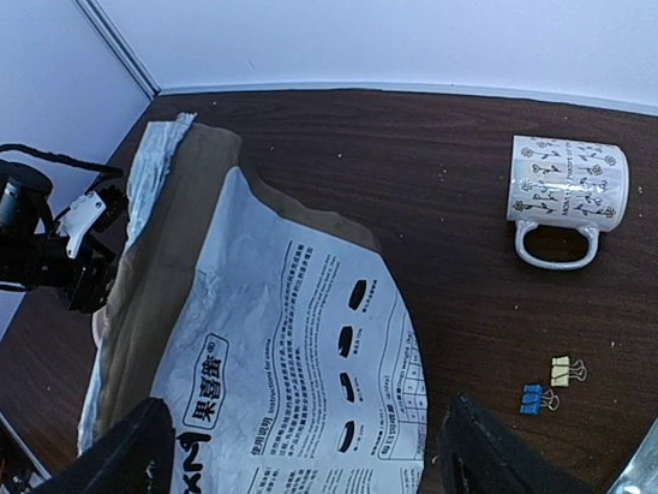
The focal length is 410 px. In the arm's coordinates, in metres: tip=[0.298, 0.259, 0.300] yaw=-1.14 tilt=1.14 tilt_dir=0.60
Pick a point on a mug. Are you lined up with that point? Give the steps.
Mug: at (566, 184)
Going straight down, the gripper lands at: (395, 454)
Gap right in the picture ≈ 0.182 m
Gap up in the picture ≈ 0.197 m
Picture right, in the arm's axes = (cos(yaw), sin(yaw)) = (cos(-1.14), sin(-1.14)) = (0.418, -0.909)
Picture up, in the arm's axes = (-sin(yaw), cos(yaw)) = (0.909, 0.418)
Move = gap right × picture right + gap up × picture up = 0.182 × (0.418, -0.909) + 0.197 × (0.909, 0.418) = (0.255, -0.083) m
Target = tip + move = (0.298, 0.259) + (0.255, -0.083) = (0.553, 0.176) m
Length of the move = √(0.255² + (-0.083)²) = 0.268 m
Lined up (within 0.02 m)? 0.268 ≥ 0.02, so no
